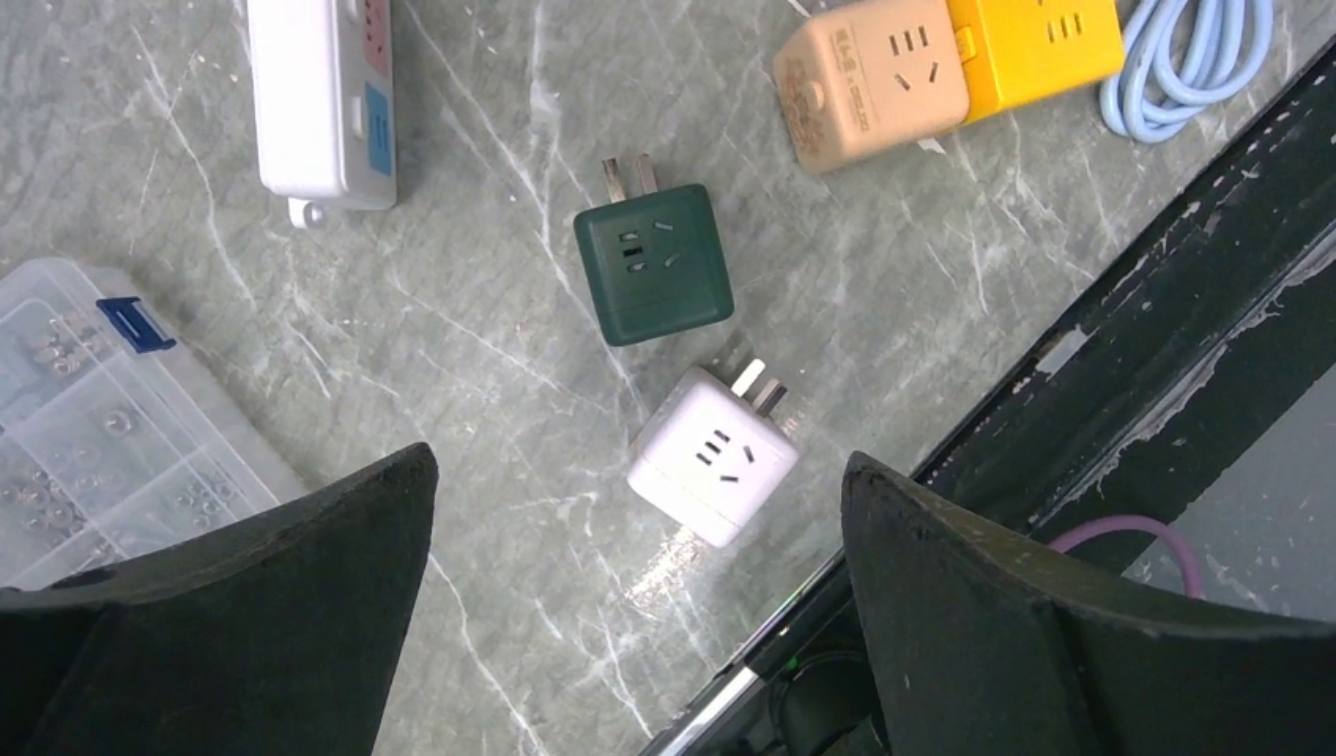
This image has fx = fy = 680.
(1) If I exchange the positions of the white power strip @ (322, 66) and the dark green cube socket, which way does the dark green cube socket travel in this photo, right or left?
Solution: left
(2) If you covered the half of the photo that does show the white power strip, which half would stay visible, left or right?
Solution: right
